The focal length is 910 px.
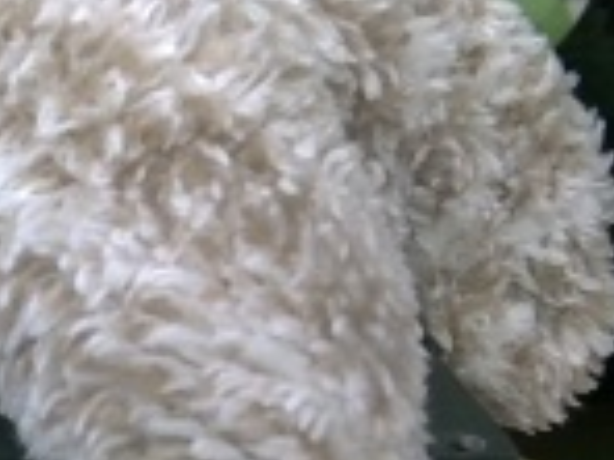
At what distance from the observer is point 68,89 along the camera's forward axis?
79 millimetres

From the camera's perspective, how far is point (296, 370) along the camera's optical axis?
7.4cm

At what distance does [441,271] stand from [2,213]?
0.057 m

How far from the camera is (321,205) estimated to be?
0.081 m

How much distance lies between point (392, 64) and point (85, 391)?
49 millimetres

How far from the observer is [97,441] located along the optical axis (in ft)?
0.230

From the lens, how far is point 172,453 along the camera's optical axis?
69 millimetres

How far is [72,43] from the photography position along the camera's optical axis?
3.19 inches

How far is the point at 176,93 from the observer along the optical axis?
0.081m

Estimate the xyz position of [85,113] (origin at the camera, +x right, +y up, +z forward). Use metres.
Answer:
(-0.019, 0.010, 0.078)

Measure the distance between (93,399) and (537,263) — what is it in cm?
6.6

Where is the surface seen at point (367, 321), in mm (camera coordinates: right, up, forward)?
(5, -8, 79)

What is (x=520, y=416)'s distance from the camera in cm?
12.2

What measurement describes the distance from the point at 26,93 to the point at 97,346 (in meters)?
0.024

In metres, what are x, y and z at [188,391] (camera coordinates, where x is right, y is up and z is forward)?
(-0.009, -0.013, 0.071)

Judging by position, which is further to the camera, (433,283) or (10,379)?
(433,283)

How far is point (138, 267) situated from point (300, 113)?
2.1cm

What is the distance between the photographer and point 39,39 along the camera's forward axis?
0.265 feet

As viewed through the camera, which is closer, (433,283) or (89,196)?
(89,196)
